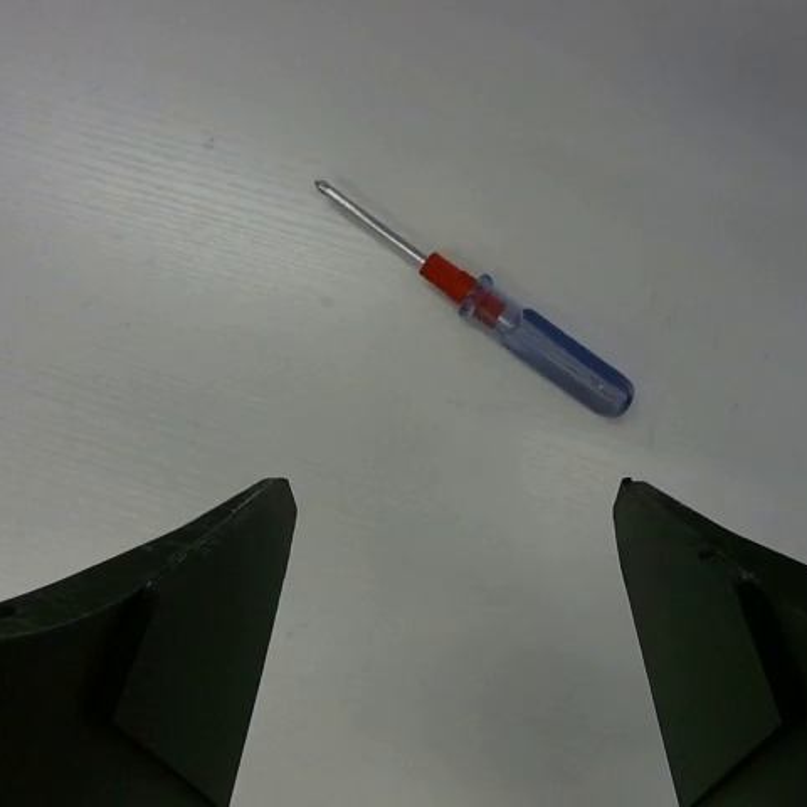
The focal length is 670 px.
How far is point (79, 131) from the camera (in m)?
0.274
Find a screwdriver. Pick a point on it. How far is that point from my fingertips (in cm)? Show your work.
Where the fingertips would meet: at (449, 493), depth ≈ 14.9 cm
Screwdriver: at (520, 328), depth ≈ 26.9 cm
Forward = object depth − fingertip depth = 26.9 − 14.9 = 12.0 cm
Right of the fingertips ≈ 2.8 cm
Down from the fingertips ≈ -5.0 cm
Straight-line distance = √(forward² + right² + down²) = √(12.0² + 2.8² + (-5.0)²) = 13.3 cm
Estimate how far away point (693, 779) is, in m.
0.100
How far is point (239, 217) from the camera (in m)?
0.276
